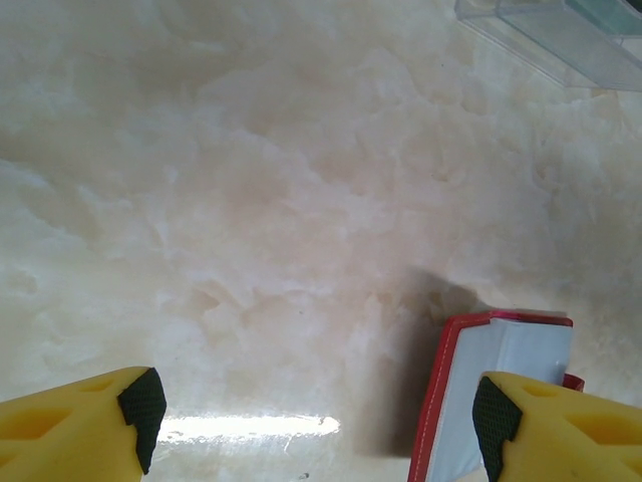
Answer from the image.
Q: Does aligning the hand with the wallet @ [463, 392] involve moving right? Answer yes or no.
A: yes
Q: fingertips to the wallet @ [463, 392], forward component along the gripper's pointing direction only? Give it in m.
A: 0.094
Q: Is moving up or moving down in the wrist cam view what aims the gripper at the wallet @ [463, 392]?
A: down
